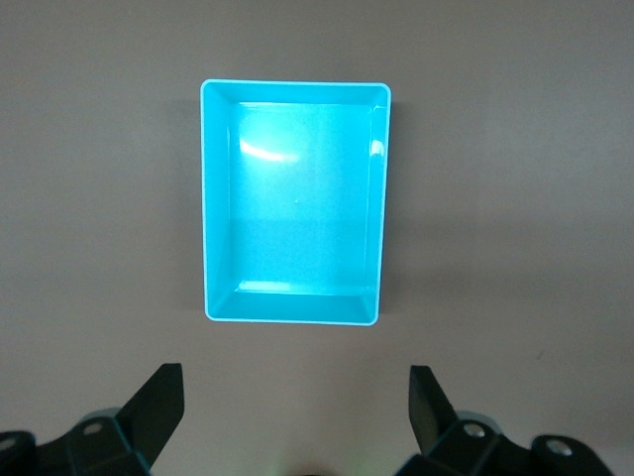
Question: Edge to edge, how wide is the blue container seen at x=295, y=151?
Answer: 24.6 cm

